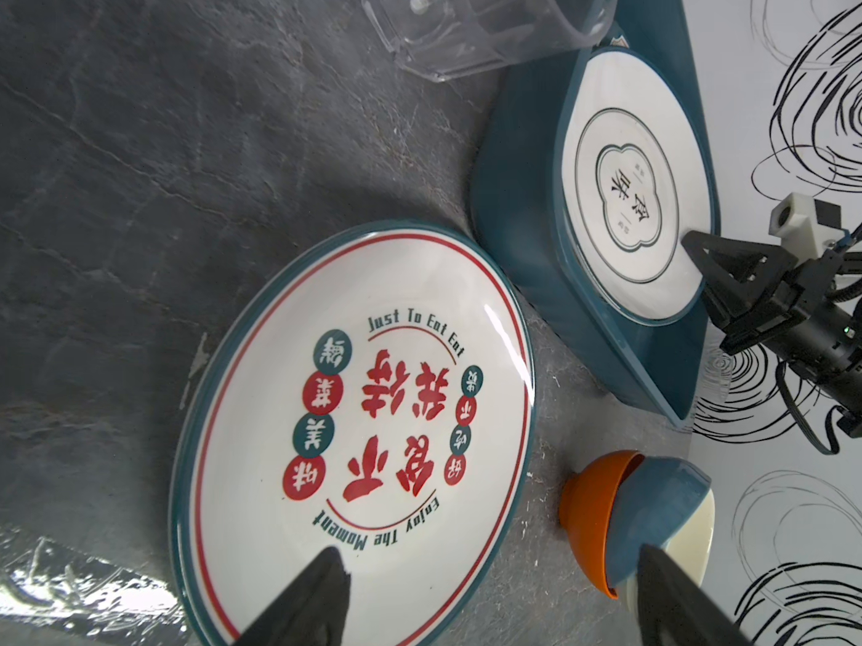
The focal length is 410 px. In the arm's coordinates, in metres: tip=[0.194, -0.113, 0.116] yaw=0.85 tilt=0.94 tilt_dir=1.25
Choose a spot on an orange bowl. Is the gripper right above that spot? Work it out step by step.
Orange bowl: pixel (590, 490)
Going straight down, the gripper lands at: (271, 442)
Gap right in the picture ≈ 0.230 m
Gap up in the picture ≈ -0.107 m
Picture right, in the arm's axes = (cos(yaw), sin(yaw)) = (cos(0.85), sin(0.85)) = (0.660, 0.751)
Picture up, in the arm's axes = (-sin(yaw), cos(yaw)) = (-0.751, 0.660)
Move = gap right × picture right + gap up × picture up = 0.230 × (0.660, 0.751) + (-0.107) × (-0.751, 0.660) = (0.232, 0.102) m
Goal = tip + move = (0.194, -0.113) + (0.232, 0.102) = (0.426, -0.011) m
Length of the move = √(0.232² + 0.102²) = 0.253 m
Lined up (within 0.02 m)? 0.253 ≥ 0.02, so no
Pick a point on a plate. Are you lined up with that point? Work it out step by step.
Plate: pixel (356, 436)
Going straight down, the gripper lands at: (271, 442)
Gap right in the picture ≈ 0.038 m
Gap up in the picture ≈ -0.010 m
Picture right, in the arm's axes = (cos(yaw), sin(yaw)) = (cos(0.85), sin(0.85)) = (0.660, 0.751)
Picture up, in the arm's axes = (-sin(yaw), cos(yaw)) = (-0.751, 0.660)
Move = gap right × picture right + gap up × picture up = 0.038 × (0.660, 0.751) + (-0.010) × (-0.751, 0.660) = (0.033, 0.022) m
Goal = tip + move = (0.194, -0.113) + (0.033, 0.022) = (0.227, -0.091) m
Length of the move = √(0.033² + 0.022²) = 0.040 m
Lined up (within 0.02 m)? 0.040 ≥ 0.02, so no
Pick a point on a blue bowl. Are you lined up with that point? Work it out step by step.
Blue bowl: pixel (664, 490)
Going straight down, the gripper lands at: (271, 442)
Gap right in the picture ≈ 0.237 m
Gap up in the picture ≈ -0.091 m
Picture right, in the arm's axes = (cos(yaw), sin(yaw)) = (cos(0.85), sin(0.85)) = (0.660, 0.751)
Picture up, in the arm's axes = (-sin(yaw), cos(yaw)) = (-0.751, 0.660)
Move = gap right × picture right + gap up × picture up = 0.237 × (0.660, 0.751) + (-0.091) × (-0.751, 0.660) = (0.225, 0.118) m
Goal = tip + move = (0.194, -0.113) + (0.225, 0.118) = (0.419, 0.005) m
Length of the move = √(0.225² + 0.118²) = 0.254 m
Lined up (within 0.02 m)? 0.254 ≥ 0.02, so no
